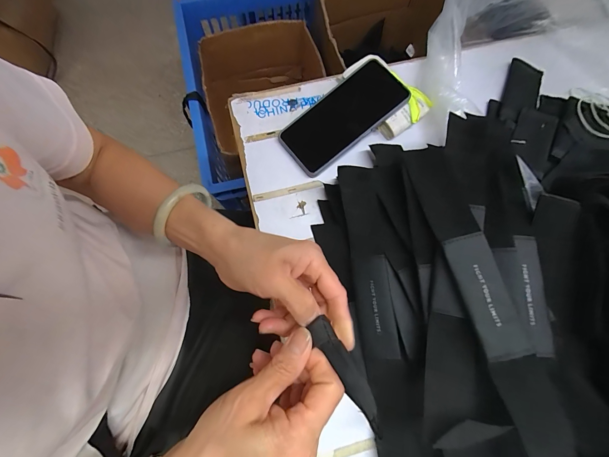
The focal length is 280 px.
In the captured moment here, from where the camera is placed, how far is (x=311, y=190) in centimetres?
36.0

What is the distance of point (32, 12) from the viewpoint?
1.184 metres

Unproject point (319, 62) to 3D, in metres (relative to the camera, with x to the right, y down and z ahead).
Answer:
(0.044, -0.472, 0.794)

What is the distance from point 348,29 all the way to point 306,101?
0.832 m

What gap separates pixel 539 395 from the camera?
22.1 cm

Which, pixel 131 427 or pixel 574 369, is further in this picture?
pixel 131 427

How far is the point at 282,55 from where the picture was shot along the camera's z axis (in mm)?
848

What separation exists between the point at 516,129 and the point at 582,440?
1.124ft

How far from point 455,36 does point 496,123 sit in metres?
0.129

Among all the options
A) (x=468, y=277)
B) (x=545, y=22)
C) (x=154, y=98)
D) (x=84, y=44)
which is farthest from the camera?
(x=84, y=44)

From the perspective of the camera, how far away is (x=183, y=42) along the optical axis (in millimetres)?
730

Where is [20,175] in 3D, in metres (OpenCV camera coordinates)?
(-0.198, -0.037, 0.194)

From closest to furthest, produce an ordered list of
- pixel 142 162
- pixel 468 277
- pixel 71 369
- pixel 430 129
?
1. pixel 71 369
2. pixel 468 277
3. pixel 142 162
4. pixel 430 129

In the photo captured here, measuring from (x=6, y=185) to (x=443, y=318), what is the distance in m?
0.343

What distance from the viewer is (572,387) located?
24.9cm

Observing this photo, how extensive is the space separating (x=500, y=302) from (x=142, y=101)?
1540mm

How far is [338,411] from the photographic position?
1.022ft

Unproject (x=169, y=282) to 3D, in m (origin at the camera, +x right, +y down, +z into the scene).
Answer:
(-0.164, 0.065, 0.338)

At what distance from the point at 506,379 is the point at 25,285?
35.2cm

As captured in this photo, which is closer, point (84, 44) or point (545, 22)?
point (545, 22)

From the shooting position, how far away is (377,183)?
30.7 cm

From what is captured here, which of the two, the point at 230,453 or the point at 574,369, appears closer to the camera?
the point at 230,453

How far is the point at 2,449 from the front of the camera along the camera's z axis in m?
0.156
